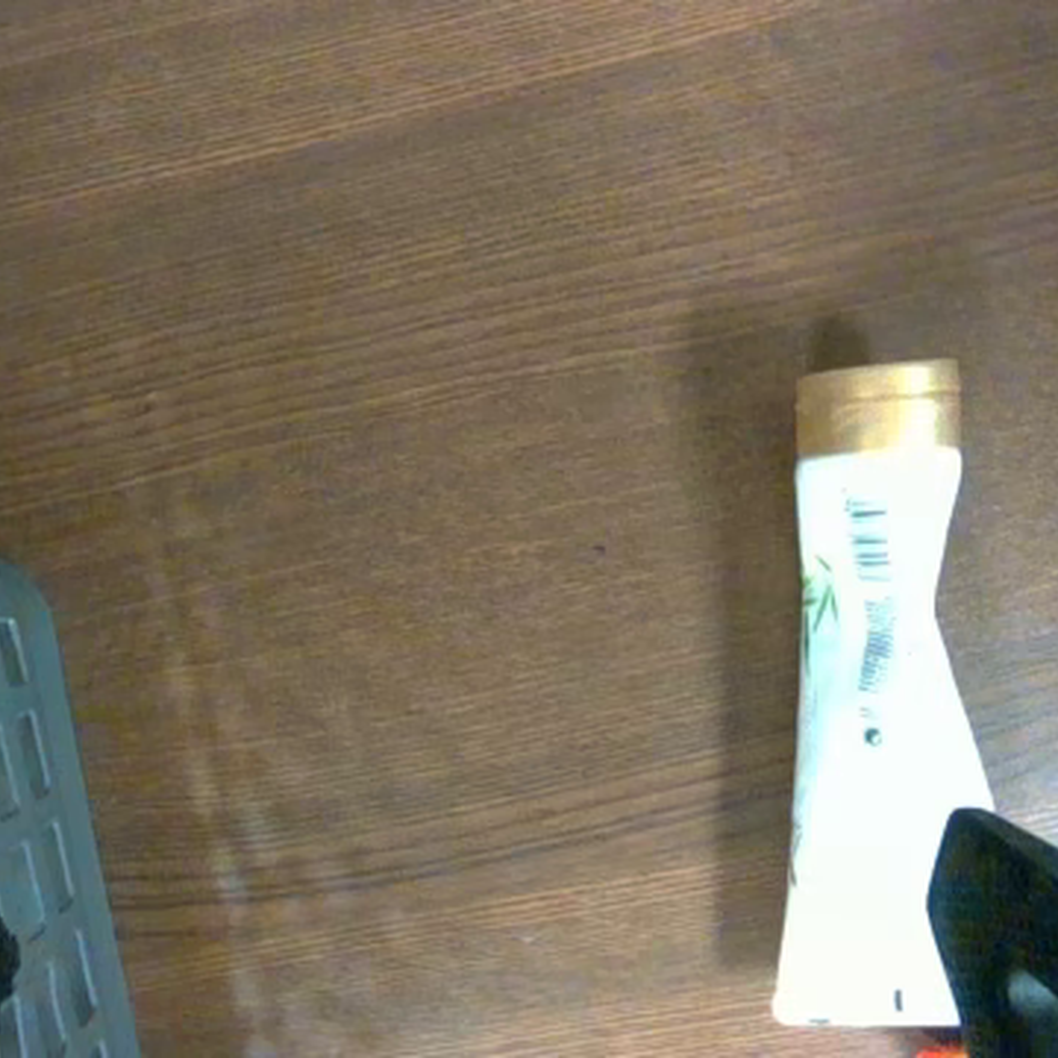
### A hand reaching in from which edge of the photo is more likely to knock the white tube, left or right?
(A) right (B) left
A

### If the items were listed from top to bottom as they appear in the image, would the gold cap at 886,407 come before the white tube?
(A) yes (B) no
A

